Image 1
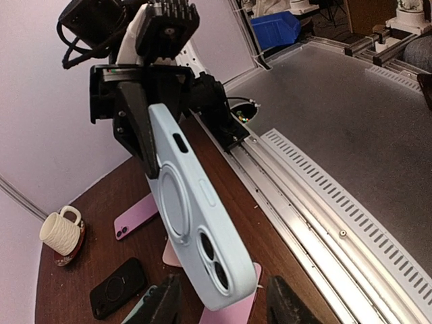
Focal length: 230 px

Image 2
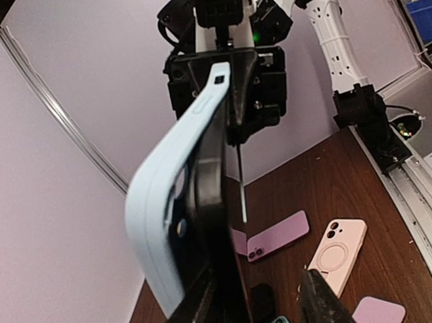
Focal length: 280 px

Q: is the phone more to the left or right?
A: right
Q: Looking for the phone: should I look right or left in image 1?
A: left
